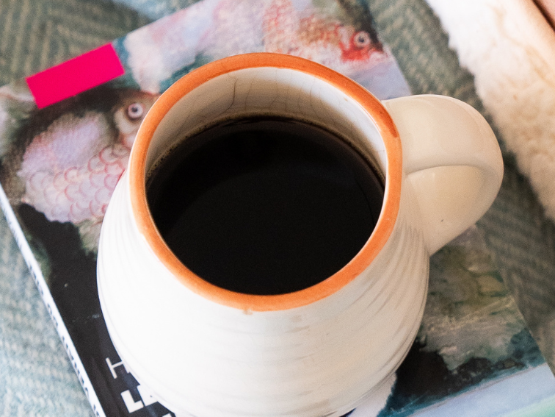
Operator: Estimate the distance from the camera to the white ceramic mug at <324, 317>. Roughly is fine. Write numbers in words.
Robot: Forty-four centimetres.
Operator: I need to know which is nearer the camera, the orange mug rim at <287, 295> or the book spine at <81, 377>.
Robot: The orange mug rim.
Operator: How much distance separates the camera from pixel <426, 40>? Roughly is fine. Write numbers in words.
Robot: Fifty-seven centimetres.
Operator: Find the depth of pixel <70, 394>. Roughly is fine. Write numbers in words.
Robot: Fifty-two centimetres.
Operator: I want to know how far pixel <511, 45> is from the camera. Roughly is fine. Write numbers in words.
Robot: Fifty-five centimetres.
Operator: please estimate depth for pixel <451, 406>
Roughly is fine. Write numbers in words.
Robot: Fifty-two centimetres.
